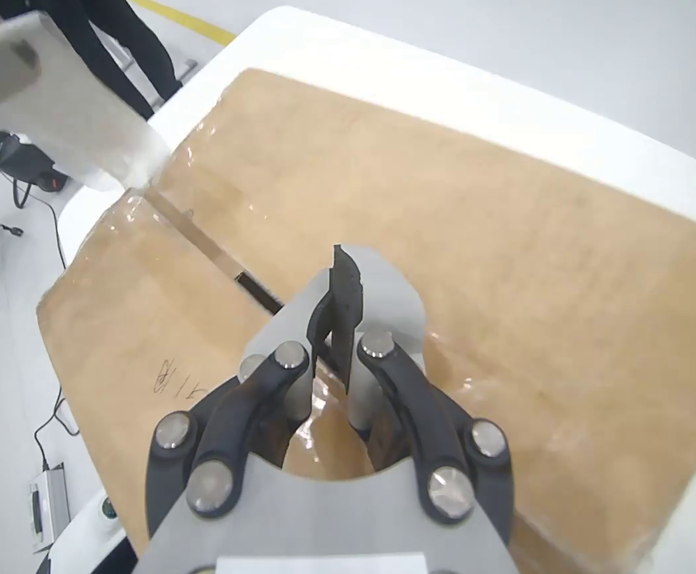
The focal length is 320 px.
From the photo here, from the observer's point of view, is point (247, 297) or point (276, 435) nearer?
point (276, 435)

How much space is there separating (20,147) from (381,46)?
2001 millimetres

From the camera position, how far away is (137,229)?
18.7 centimetres

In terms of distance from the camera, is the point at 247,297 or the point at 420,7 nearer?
the point at 247,297

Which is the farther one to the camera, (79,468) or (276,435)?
(79,468)

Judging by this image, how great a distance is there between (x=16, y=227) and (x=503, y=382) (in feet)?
8.439

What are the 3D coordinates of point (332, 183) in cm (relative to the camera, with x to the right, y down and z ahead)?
(-0.9, -5.2, 15.8)

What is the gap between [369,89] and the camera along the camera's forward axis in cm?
40.0

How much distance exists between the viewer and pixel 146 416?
0.144 m

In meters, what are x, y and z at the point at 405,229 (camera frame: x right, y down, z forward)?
(0.024, -0.024, 0.136)

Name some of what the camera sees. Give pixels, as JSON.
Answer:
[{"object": "clear tape", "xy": [324, 397]}]

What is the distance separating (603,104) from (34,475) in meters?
2.314

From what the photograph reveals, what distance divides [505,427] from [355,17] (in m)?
1.755

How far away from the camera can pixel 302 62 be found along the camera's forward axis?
46.4 centimetres

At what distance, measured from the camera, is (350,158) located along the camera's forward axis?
0.160 meters

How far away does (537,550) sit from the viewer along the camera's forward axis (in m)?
0.086

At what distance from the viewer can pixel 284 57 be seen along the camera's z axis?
48.3 centimetres

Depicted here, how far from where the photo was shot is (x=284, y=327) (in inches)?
3.83
